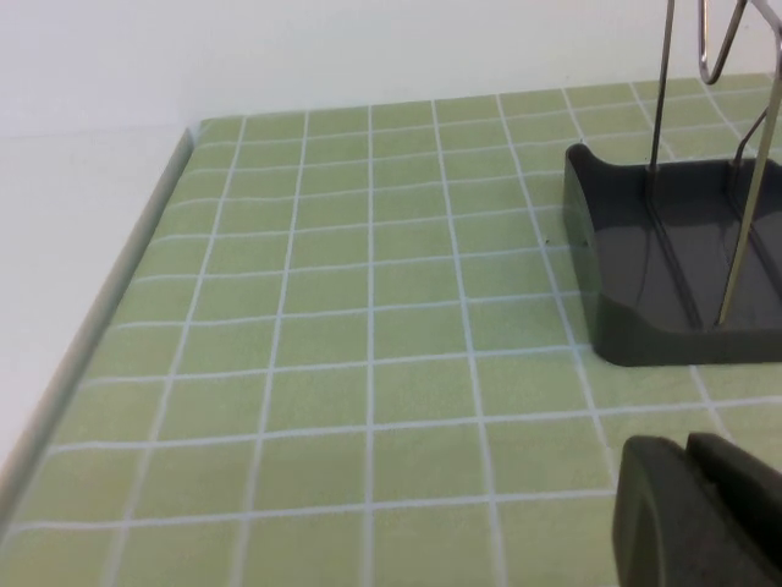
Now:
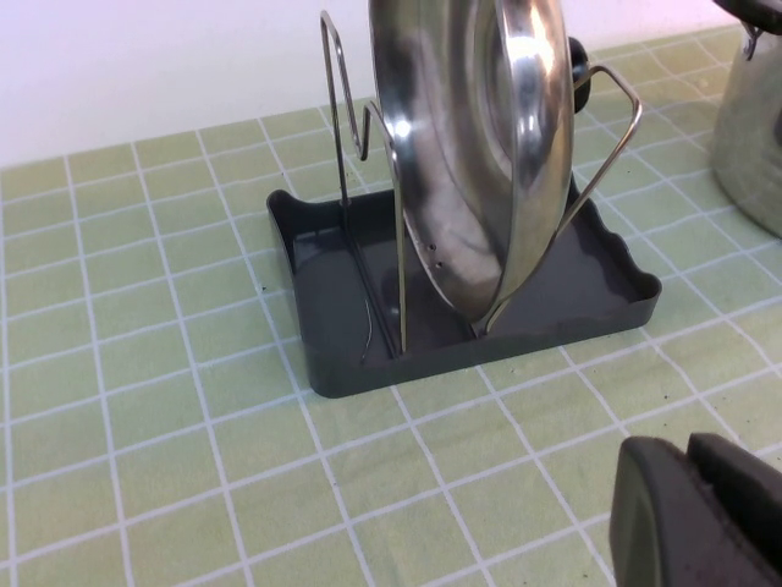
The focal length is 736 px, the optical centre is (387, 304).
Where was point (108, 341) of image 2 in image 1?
[383, 264]
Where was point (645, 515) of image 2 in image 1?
on the gripper
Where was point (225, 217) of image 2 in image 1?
[514, 172]
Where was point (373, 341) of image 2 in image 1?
[668, 311]
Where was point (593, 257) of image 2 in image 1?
out of view
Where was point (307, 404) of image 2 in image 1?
[582, 358]
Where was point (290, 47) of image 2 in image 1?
[613, 16]
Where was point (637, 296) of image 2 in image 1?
out of view
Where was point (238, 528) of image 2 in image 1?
[490, 463]
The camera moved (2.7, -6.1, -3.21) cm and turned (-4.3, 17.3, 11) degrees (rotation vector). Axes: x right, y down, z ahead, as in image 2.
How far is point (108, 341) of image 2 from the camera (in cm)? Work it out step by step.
Same point in image 1: (383, 264)
Lens distortion: small
With the camera's turn undone = (383, 264) rotated by (4.3, -17.3, -11) degrees = (140, 229)
Shift in y = 229 − 341 = -112 px
Pixels from centre = 229 − 304 = -75 px
Depth = (focal length × move down − pixels from centre × move ahead) ÷ shift = (736 × (-6.1) − (-75) × (-3.21)) ÷ (-112) = (-4489.6 − 240.75) ÷ (-112) = -4730.35 ÷ (-112) = 42.2 cm
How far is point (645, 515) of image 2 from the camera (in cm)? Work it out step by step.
Same point in image 1: it moves with the camera, so can't triangulate
Depth ≈ 9.3 cm
